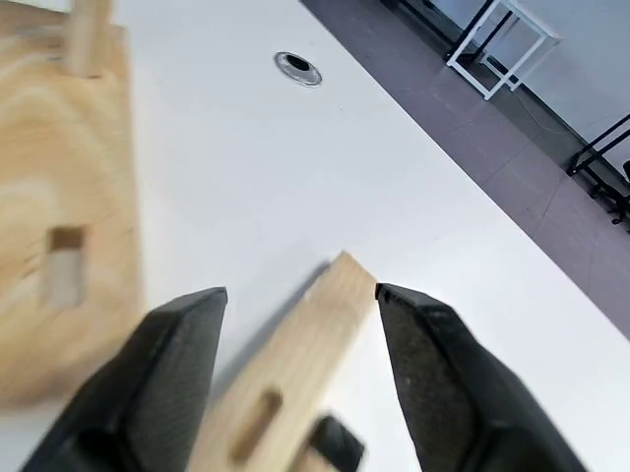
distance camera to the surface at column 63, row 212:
13.5 centimeters
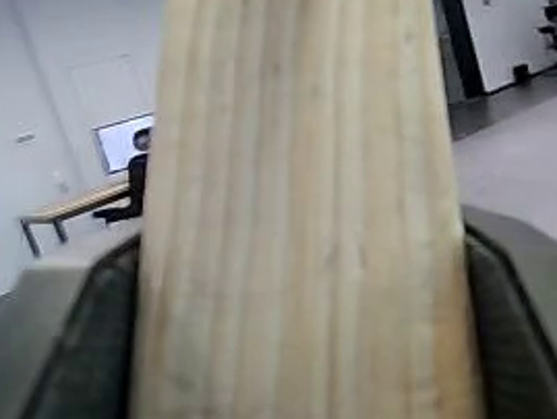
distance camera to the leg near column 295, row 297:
7.7 centimeters
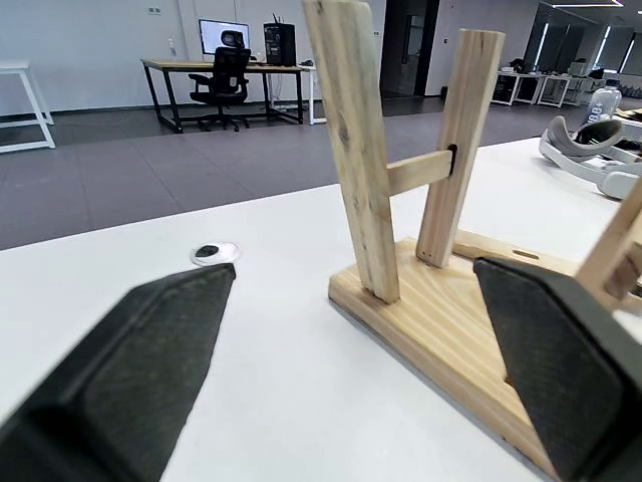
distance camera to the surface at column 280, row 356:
22.6 centimeters
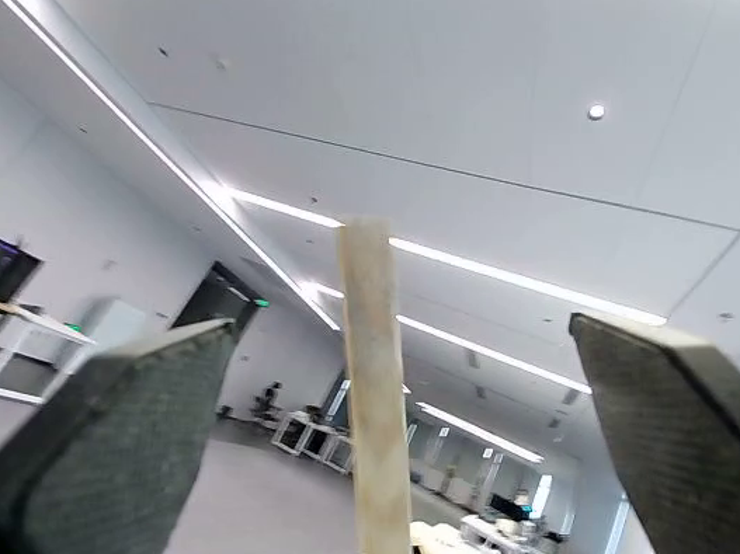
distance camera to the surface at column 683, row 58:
166.1 centimeters
